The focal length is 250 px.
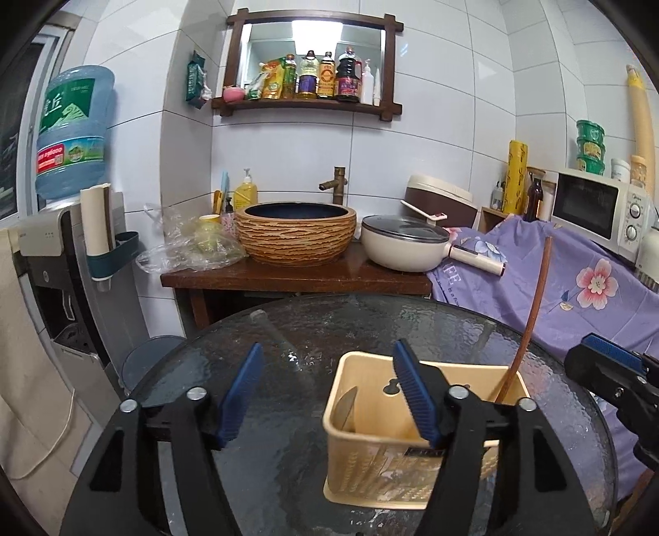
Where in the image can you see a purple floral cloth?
(577, 280)

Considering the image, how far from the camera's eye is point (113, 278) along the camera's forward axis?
55.8 cm

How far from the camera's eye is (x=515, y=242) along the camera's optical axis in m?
0.800

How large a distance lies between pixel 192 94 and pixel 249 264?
1.971ft

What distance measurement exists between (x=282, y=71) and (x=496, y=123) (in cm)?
104.8

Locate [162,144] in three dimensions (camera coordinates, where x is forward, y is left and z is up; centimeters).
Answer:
(53.7, 48.1, 38.4)

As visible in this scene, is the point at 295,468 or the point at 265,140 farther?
the point at 265,140

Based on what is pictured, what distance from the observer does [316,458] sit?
0.753 ft

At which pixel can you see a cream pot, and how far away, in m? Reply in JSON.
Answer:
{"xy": [406, 243], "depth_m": 0.656}

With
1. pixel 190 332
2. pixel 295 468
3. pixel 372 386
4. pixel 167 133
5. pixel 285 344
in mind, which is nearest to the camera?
pixel 372 386

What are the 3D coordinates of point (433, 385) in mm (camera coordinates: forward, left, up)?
(79, -37, -39)

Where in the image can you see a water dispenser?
[62, 231]

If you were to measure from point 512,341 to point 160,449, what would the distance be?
0.644 metres

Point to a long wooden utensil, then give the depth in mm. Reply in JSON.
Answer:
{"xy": [531, 313], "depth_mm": 147}

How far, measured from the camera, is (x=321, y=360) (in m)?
0.390

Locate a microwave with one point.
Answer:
(593, 206)

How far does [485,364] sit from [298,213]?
79.0 cm

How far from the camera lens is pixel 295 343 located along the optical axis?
42.3 centimetres

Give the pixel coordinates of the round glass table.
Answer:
(288, 330)

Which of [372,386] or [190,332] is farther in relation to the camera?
[190,332]

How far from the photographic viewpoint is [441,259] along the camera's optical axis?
0.709 meters

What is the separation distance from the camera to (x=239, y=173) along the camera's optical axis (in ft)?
3.130

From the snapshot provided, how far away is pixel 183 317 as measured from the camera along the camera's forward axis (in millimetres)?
762
